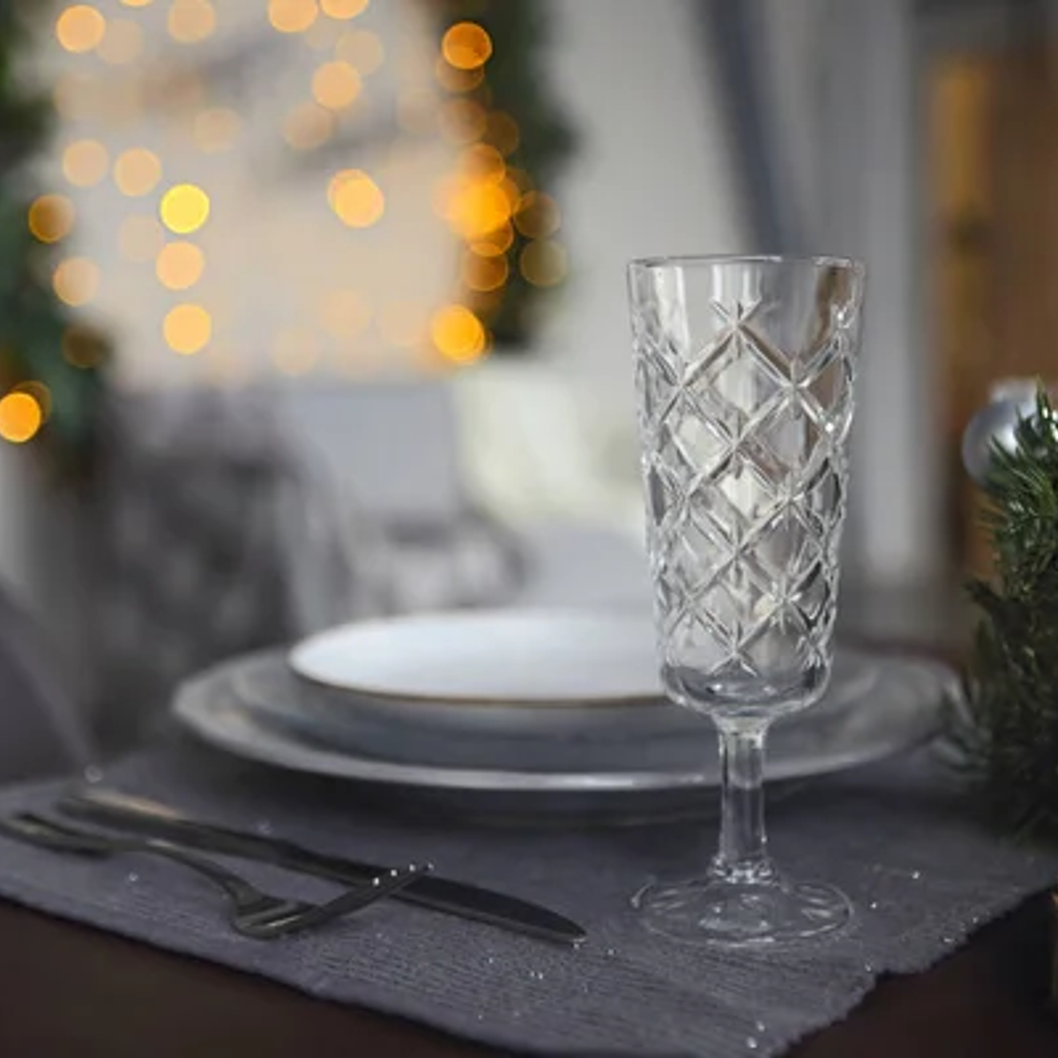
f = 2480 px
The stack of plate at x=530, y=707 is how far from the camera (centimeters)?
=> 85.7 centimeters.
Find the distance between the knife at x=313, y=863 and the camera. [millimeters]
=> 816 millimeters.
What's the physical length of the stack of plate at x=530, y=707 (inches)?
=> 10.9 inches.
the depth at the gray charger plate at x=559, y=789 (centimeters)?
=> 83.3 centimeters.
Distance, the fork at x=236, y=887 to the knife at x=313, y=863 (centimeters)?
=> 3.1 centimeters.
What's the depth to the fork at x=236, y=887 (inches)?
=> 31.3 inches.
